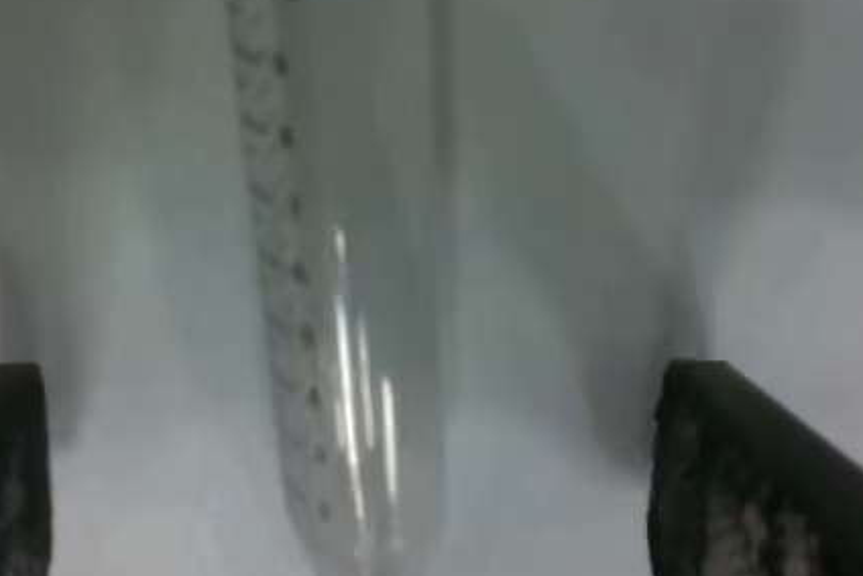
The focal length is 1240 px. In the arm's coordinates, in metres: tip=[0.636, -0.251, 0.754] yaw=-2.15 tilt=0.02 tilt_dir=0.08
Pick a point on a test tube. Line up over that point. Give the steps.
Test tube: pixel (316, 155)
Where the gripper would land: (332, 391)
Gap right in the image ≈ -0.003 m
Gap up in the image ≈ 0.026 m
Image right, in the arm's axes = (cos(yaw), sin(yaw)) = (cos(-2.15), sin(-2.15)) = (-0.547, -0.837)
Image up, in the arm's axes = (-sin(yaw), cos(yaw)) = (0.837, -0.547)
Move = gap right * image right + gap up * image up = -0.003 * (-0.547, -0.837) + 0.026 * (0.837, -0.547) = (0.023, -0.012) m
Goal = tip + move = (0.636, -0.251) + (0.023, -0.012) = (0.659, -0.263) m
Distance to move = sqrt(0.023^2 + (-0.012)^2) = 0.026 m
Already lined up (within 0.02 m)? 0.026 >= 0.02, so no
